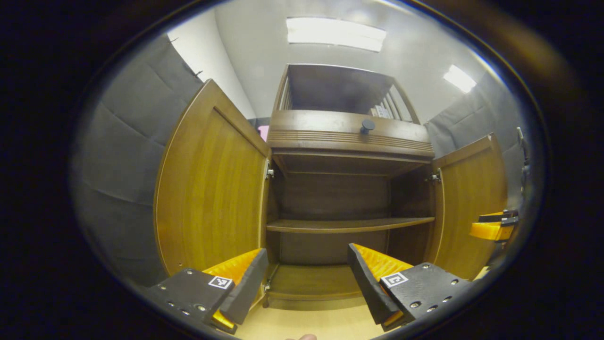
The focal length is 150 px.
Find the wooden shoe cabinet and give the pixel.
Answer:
(349, 141)

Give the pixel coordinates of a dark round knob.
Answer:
[367, 125]

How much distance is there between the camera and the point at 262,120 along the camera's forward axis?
2.392 feet

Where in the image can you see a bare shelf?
(349,224)
